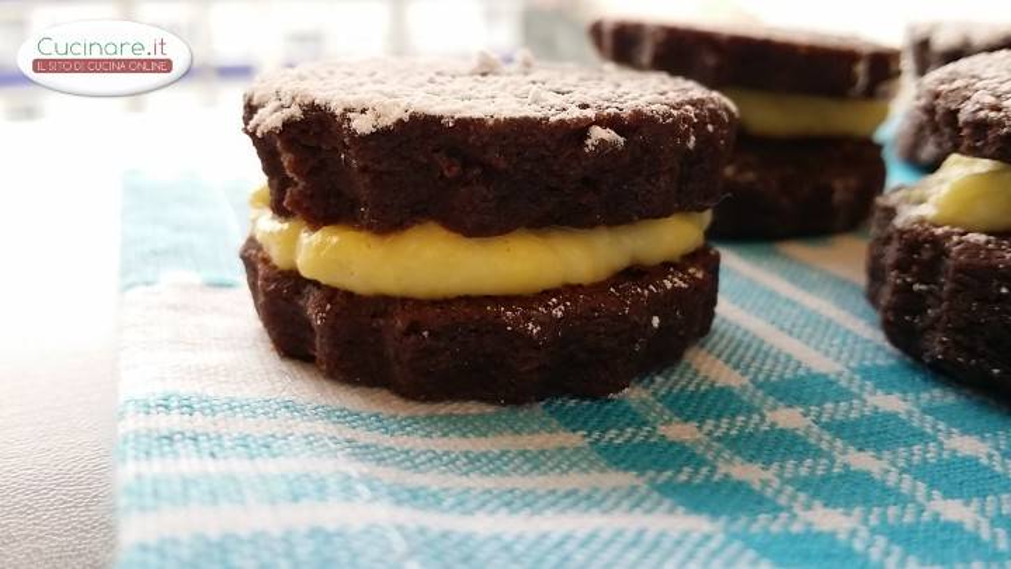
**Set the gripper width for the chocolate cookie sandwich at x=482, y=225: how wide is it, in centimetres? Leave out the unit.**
5.1

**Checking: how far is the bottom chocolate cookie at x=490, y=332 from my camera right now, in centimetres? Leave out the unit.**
18.4

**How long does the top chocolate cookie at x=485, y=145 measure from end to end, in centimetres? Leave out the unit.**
5.4

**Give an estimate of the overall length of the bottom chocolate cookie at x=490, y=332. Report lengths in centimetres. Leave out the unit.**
5.0

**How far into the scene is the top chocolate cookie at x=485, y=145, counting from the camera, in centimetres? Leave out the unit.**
17.8

